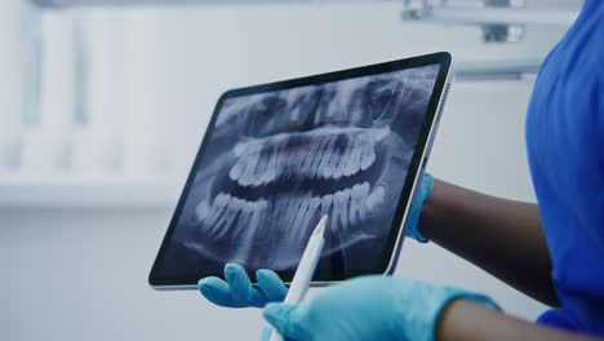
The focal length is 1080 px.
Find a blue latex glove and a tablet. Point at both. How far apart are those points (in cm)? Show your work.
Blue latex glove: at (243, 288), depth ≈ 95.5 cm
Tablet: at (307, 175), depth ≈ 98.0 cm
Gap across the image ≈ 11.5 cm
Depth gap = 98.0 − 95.5 = 2.5 cm
Straight-line distance = √(gap across the image² + depth gap²) = √(11.5² + 2.5²) = 11.8 cm
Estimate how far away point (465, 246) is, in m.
1.104
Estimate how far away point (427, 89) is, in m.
0.924
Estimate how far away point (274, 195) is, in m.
0.996
